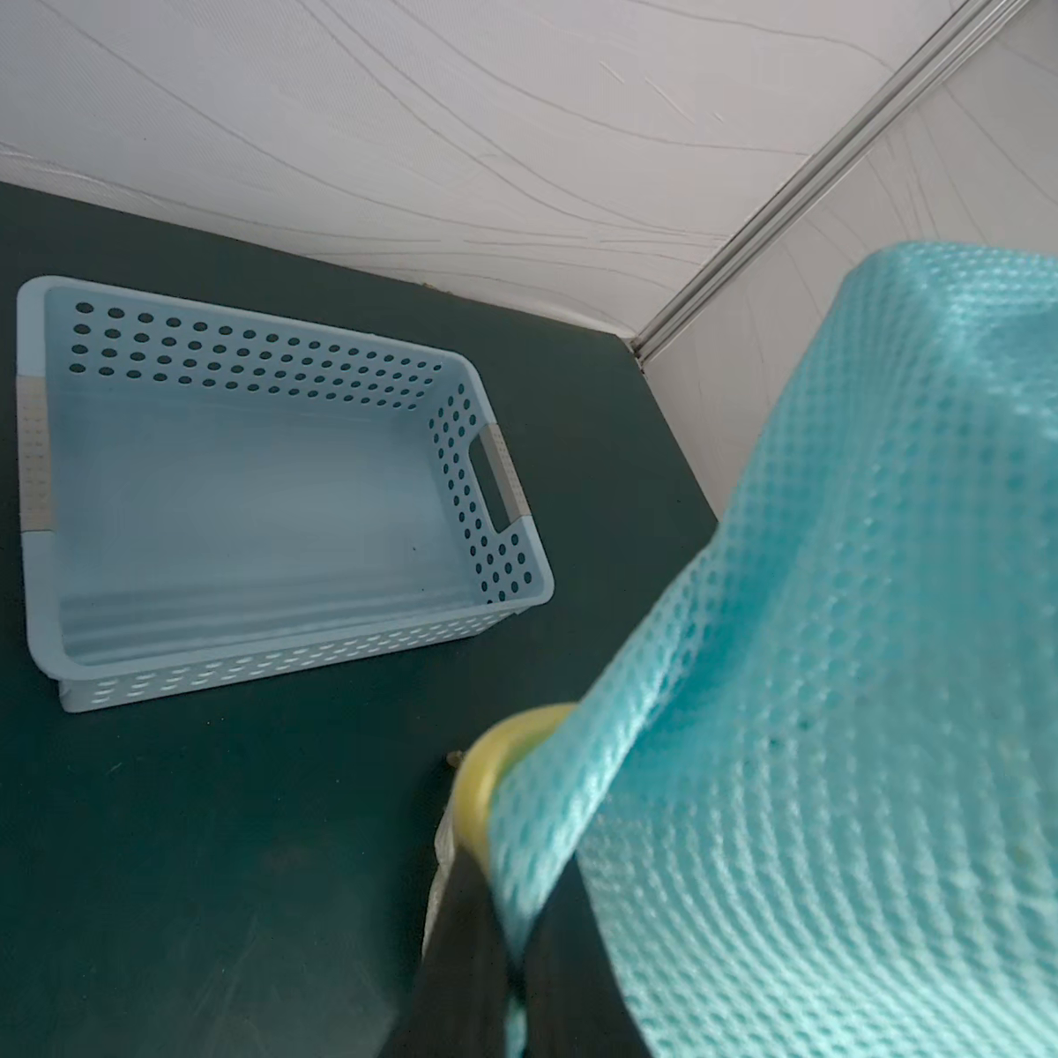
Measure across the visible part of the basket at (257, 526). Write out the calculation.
Real span ≈ 30.0 cm
Edges: (20, 502), (492, 413)
Span in the image = √((492 − 20)² + (502 − 413)²) = 480 px
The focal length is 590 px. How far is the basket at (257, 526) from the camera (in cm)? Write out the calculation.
Depth = focal length × real span / span in the image = 590 × 30.0 / 480 = 36.9 cm
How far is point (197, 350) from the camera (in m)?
0.38
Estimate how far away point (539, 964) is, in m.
0.07
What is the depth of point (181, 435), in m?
0.40
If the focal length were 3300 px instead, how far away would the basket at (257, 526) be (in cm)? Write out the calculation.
Depth = focal length × real span / span in the image = 3300 × 30.0 / 480 = 206.2 cm
